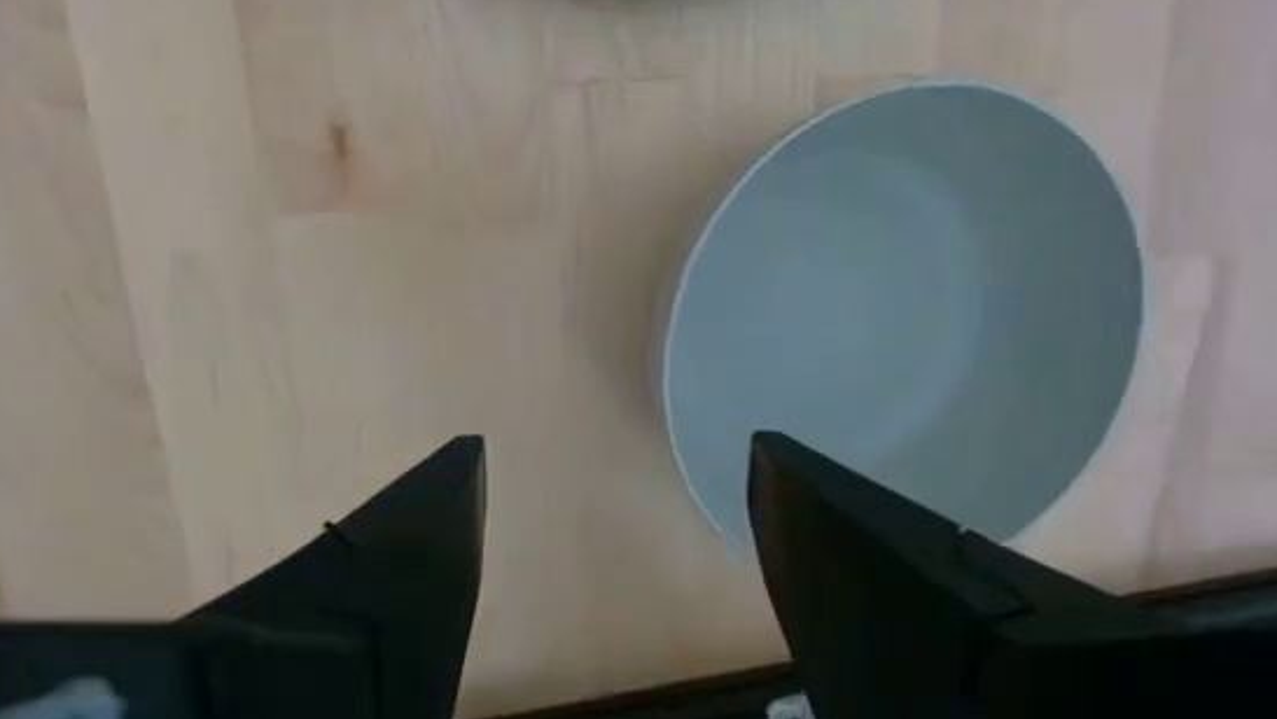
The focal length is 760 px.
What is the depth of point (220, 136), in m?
0.219
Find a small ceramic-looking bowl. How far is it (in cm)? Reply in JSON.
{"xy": [909, 313], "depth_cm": 27.7}
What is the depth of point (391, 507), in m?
0.079
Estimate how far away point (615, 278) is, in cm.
25.3
